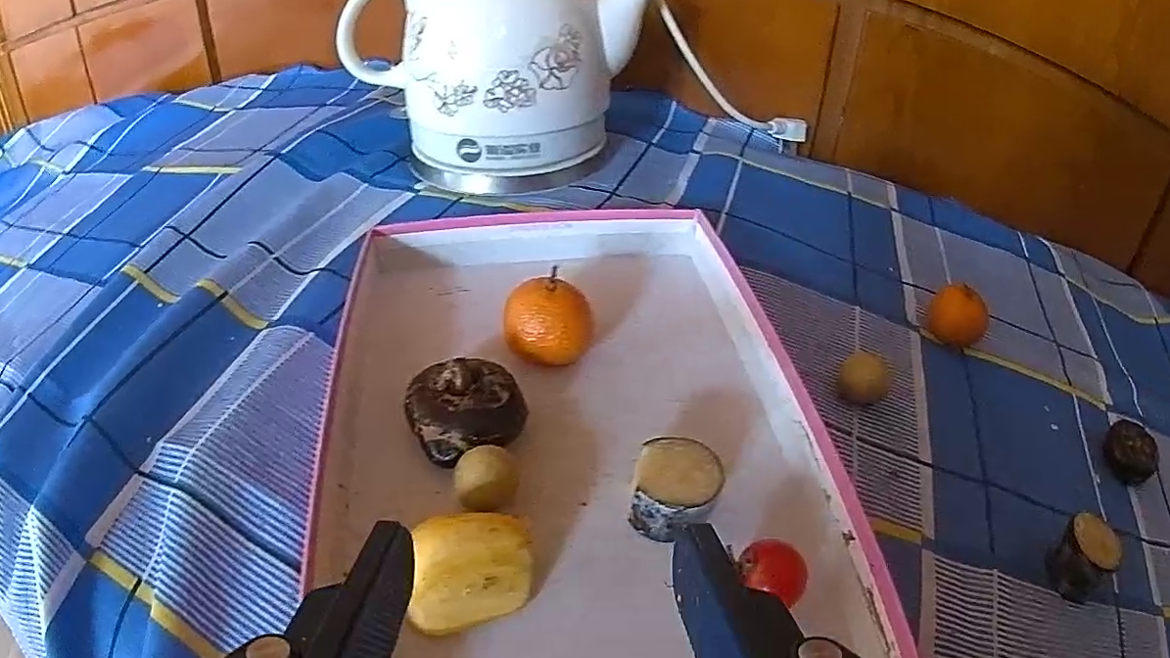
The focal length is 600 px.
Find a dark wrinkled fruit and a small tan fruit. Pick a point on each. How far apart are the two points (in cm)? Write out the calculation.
Dark wrinkled fruit: at (460, 402), depth ≈ 22.9 cm
Small tan fruit: at (488, 473), depth ≈ 21.3 cm
Offset in the image plane ≈ 2.7 cm
Depth offset = 22.9 - 21.3 = 1.6 cm
Total distance = √(offset in the image plane² + depth offset²) = √(2.7² + 1.6²) = 3.1 cm
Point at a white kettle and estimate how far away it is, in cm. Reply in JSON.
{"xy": [509, 62], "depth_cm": 34.2}
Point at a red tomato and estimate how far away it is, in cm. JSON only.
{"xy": [771, 566], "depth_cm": 18.3}
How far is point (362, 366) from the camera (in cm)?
27.1
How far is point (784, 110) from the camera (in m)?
0.481
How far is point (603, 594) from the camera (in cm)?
20.0
